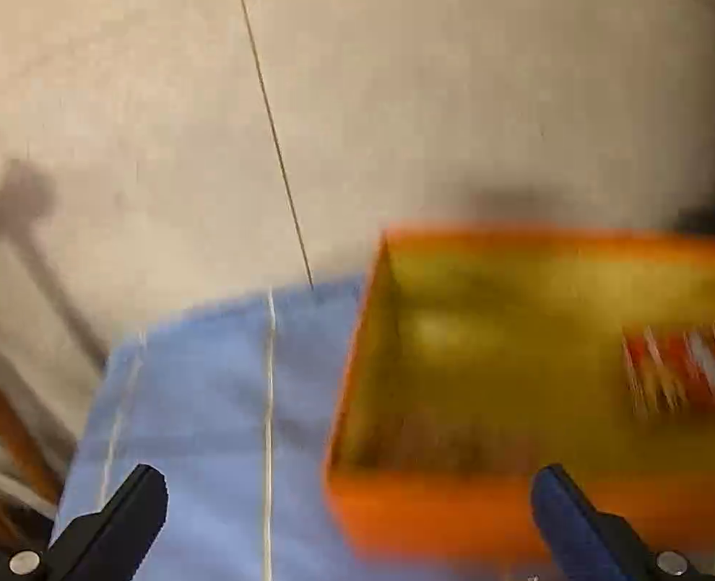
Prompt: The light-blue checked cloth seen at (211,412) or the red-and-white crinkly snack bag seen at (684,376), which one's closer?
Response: The red-and-white crinkly snack bag

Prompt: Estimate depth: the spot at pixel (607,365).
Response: Around 31.2 centimeters

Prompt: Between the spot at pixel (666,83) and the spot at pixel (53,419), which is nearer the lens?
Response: The spot at pixel (666,83)

